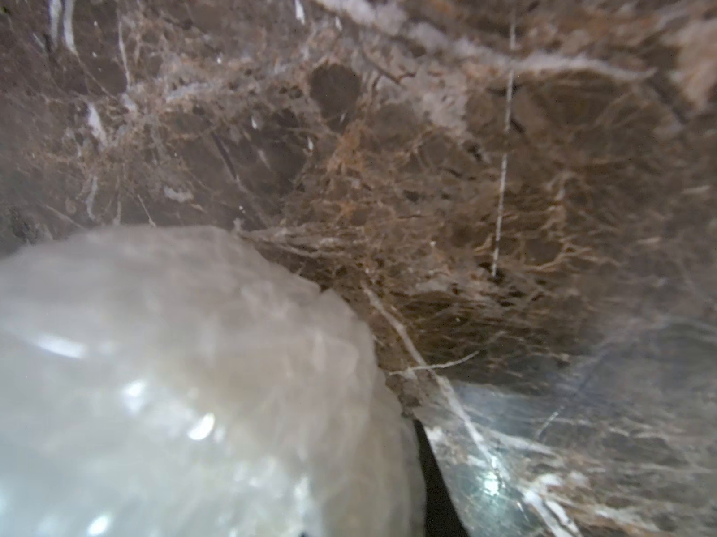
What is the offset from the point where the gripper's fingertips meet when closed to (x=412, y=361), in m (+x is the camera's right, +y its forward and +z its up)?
(0.011, 0.014, 0.018)

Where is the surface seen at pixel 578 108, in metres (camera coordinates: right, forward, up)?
(0.052, 0.066, 0.035)

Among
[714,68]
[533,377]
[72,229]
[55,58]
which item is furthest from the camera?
[72,229]

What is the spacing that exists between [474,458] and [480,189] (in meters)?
0.09

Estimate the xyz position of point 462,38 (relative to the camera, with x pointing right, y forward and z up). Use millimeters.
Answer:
(26, 72, 53)

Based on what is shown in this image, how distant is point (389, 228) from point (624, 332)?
7.2 cm

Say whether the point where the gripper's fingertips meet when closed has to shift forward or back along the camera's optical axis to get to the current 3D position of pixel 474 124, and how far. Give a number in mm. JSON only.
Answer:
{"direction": "back", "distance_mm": 18}

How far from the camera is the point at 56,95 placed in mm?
142

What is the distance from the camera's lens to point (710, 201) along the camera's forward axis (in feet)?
0.20

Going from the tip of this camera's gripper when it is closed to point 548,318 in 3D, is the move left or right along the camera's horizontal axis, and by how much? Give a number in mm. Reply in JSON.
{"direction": "right", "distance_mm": 47}

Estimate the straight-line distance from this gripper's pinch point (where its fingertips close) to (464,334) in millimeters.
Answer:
40

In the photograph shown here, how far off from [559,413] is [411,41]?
11.2 centimetres

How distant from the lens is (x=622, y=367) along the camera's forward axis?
0.08m

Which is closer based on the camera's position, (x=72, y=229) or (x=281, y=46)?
(x=281, y=46)

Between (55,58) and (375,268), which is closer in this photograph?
(375,268)

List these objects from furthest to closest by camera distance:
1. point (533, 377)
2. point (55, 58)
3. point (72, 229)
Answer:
point (72, 229) > point (55, 58) > point (533, 377)

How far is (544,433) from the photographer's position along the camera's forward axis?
9.6cm

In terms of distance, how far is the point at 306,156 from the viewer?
3.95 inches

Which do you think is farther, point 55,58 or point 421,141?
point 55,58

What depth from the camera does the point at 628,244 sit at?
0.230 ft

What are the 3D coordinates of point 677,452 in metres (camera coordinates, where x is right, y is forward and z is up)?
(0.094, 0.080, -0.051)

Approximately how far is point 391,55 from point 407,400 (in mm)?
108

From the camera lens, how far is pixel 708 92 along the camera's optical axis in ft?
0.18

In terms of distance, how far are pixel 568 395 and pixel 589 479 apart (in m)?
0.03

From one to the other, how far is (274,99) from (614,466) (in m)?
0.15

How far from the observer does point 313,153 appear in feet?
0.33

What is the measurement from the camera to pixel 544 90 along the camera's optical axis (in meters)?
0.07
